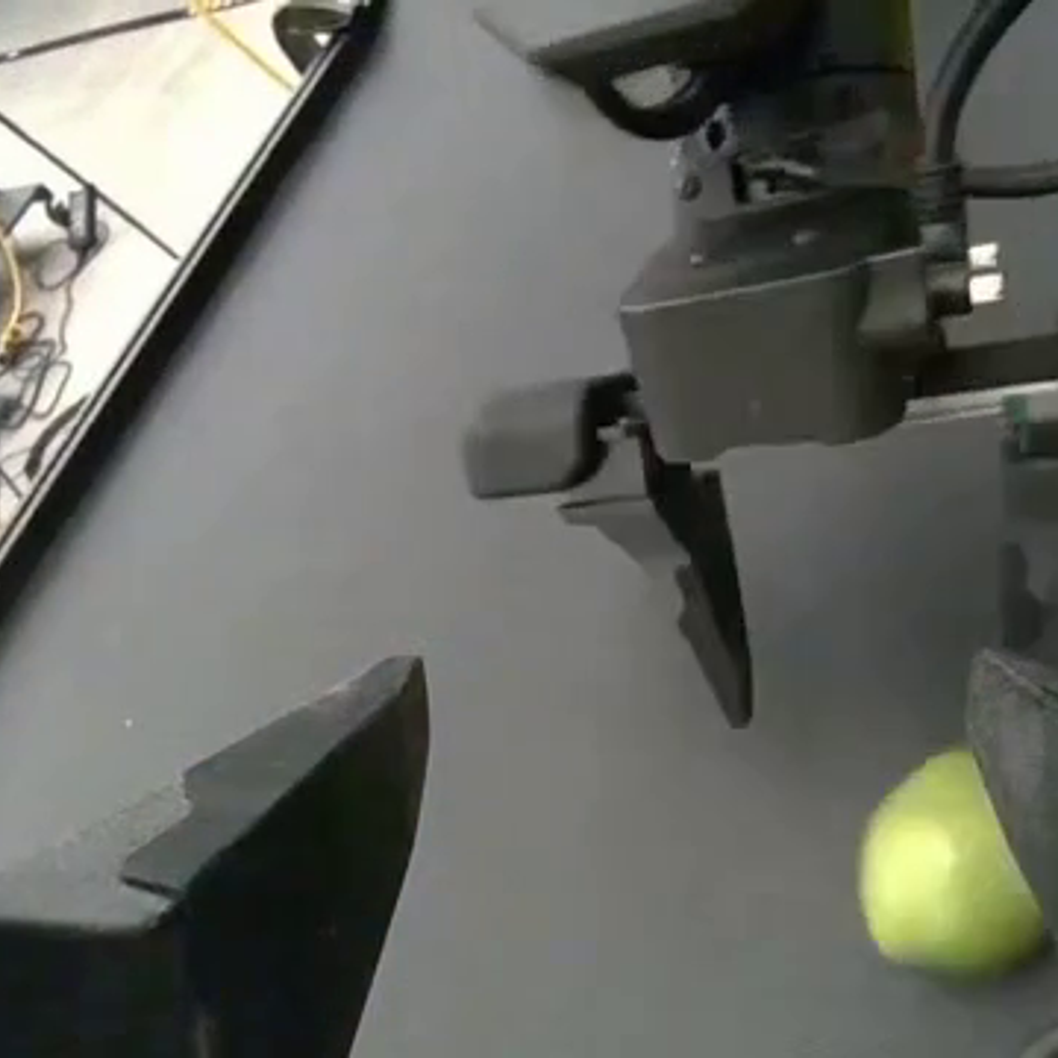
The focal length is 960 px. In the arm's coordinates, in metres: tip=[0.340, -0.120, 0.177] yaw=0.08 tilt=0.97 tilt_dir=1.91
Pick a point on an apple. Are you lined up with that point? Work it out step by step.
Apple: pixel (953, 912)
Where the gripper would land, going straight down: (871, 947)
Gap right in the picture ~ 0.021 m
Gap up in the picture ~ 0.004 m
Picture right, in the arm's axes = (cos(yaw), sin(yaw)) = (cos(0.08), sin(0.08)) = (0.997, 0.080)
Picture up, in the arm's axes = (-sin(yaw), cos(yaw)) = (-0.080, 0.997)
Move = gap right * picture right + gap up * picture up = 0.021 * (0.997, 0.080) + 0.004 * (-0.080, 0.997) = (0.021, 0.006) m
Target = tip + move = (0.340, -0.120) + (0.021, 0.006) = (0.361, -0.114) m
Length of the move = sqrt(0.021**2 + 0.006**2) = 0.022 m
Lined up (within 0.02 m)? 0.022 >= 0.02, so no
